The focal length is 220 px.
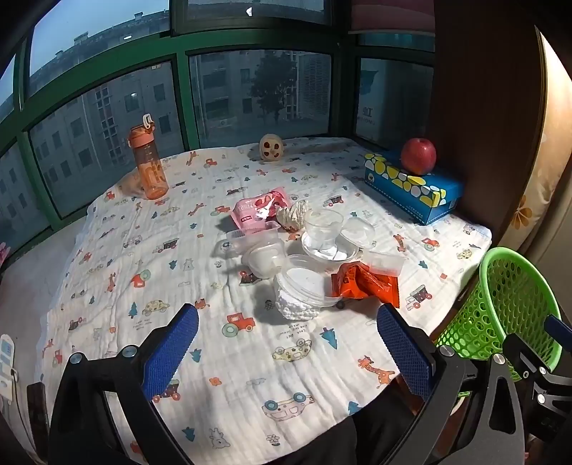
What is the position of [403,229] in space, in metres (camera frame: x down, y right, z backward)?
(-0.029, 0.240, -0.403)

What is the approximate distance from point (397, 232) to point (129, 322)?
0.500 meters

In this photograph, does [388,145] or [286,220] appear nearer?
[286,220]

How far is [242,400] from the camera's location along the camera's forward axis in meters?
0.193

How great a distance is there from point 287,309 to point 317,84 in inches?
33.47

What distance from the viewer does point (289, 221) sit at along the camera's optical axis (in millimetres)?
387

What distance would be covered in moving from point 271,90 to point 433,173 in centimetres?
60.0

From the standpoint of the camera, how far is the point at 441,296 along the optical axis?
27.1 centimetres

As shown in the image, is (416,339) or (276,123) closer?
(416,339)

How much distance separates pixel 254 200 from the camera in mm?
420

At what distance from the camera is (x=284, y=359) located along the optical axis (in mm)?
233

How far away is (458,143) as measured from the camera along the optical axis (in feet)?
1.221

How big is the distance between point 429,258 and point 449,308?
0.347 ft

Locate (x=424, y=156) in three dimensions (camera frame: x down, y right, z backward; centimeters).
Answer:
(-18.3, 29.1, -36.8)

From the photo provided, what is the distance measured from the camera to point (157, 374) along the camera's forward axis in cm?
6.3

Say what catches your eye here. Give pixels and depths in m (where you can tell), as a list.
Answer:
- green mesh basket (507, 308)
- white crumpled cup (297, 308): 0.252 m
- pink snack packet (259, 211): 0.422 m
- orange wrapper (361, 283): 0.270 m
- orange water bottle (148, 165)
- small round wooden toy (271, 146): 0.629 m

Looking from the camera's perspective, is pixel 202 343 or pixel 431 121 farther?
pixel 431 121

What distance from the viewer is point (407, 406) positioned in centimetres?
26.7
